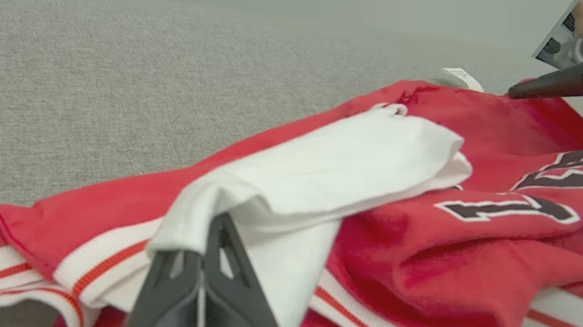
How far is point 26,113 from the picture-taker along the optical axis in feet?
0.610

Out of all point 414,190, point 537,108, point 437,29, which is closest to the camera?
point 414,190

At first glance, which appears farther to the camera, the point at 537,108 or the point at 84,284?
the point at 537,108

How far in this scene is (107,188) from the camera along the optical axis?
143 mm

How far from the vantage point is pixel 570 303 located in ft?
0.549

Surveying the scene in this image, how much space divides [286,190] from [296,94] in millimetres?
178

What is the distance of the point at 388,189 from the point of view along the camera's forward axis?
0.149 meters

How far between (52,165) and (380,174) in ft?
0.415

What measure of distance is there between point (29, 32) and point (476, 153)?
0.907 ft

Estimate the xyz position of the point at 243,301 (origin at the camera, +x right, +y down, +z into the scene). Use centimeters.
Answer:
(-0.8, 2.4, 7.5)

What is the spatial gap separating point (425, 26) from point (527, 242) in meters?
0.876

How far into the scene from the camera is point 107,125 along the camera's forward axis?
0.658 ft

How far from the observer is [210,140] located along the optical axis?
0.727ft

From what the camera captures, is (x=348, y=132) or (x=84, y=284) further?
(x=348, y=132)

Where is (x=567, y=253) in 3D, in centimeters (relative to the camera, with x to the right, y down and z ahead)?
(8.9, 3.0, 16.6)

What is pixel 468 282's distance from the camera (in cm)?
14.0

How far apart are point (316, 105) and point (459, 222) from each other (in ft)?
0.517

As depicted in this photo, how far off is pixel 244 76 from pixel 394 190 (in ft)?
0.534

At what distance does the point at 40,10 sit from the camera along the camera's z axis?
27.3 centimetres

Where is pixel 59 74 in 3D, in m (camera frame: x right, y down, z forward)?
(-0.120, -0.048, 0.217)

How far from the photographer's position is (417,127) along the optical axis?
0.588 feet

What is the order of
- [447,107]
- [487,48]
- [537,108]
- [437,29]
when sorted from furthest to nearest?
[437,29] → [487,48] → [537,108] → [447,107]

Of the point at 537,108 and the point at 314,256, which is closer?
the point at 314,256
